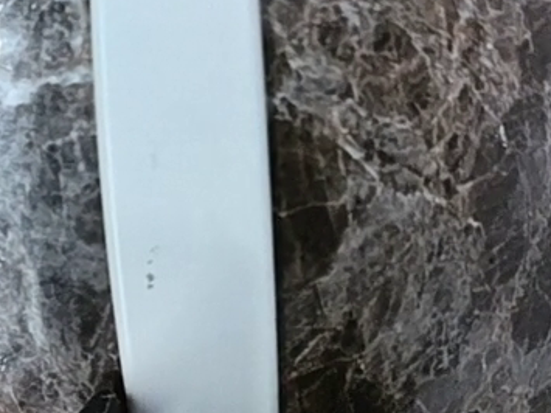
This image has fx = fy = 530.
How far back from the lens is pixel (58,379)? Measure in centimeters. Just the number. 9.7
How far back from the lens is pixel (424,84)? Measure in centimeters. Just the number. 9.1
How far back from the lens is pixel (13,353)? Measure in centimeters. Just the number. 9.5
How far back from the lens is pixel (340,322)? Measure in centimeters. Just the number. 9.8
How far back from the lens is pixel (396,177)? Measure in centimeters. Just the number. 9.4
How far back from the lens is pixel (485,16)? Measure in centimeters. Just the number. 9.0
